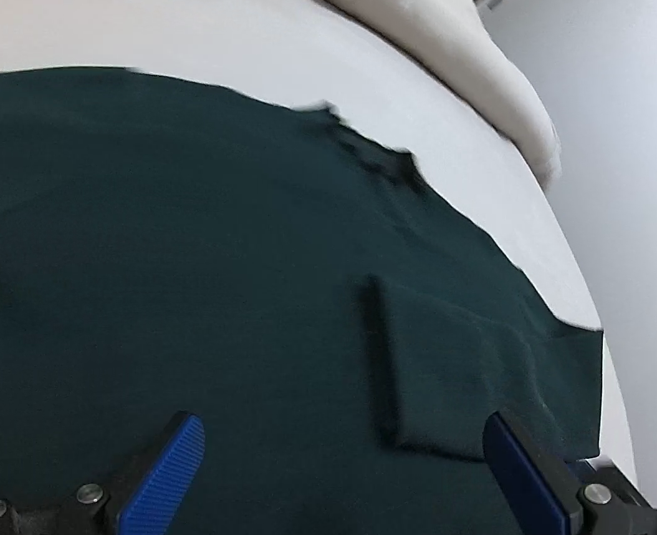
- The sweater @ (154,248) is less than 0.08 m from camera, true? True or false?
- false
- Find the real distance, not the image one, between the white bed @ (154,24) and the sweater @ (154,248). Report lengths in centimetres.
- About 24.2 cm apart.
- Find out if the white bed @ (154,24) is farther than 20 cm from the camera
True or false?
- true
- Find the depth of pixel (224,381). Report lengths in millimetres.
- I'd estimate 144 mm.
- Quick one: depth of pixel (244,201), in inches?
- About 7.8 in from the camera.
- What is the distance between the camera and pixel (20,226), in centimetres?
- Approximately 11.7 cm.
